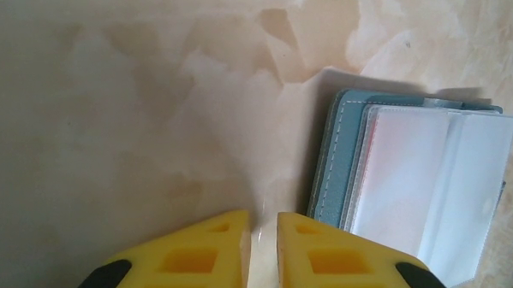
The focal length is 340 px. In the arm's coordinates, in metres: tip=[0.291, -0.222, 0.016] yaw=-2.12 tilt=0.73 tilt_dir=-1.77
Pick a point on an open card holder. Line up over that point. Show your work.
Open card holder: at (411, 179)
Going straight down, the gripper lands at: (254, 221)
Offset right in the image ≈ 0.067 m
Offset up in the image ≈ -0.001 m
Image right, in the arm's axes = (cos(yaw), sin(yaw)) = (cos(-2.12), sin(-2.12)) = (-0.522, -0.853)
Image up, in the arm's axes = (-sin(yaw), cos(yaw)) = (0.853, -0.522)
Move = offset right × image right + offset up × image up = 0.067 × (-0.522, -0.853) + (-0.001) × (0.853, -0.522) = (-0.036, -0.057) m
Goal = tip + move = (0.291, -0.222) + (-0.036, -0.057) = (0.255, -0.279) m
Length of the move = √((-0.036)² + (-0.057)²) = 0.067 m
Lined up already (within 0.02 m)? 0.067 ≥ 0.02, so no
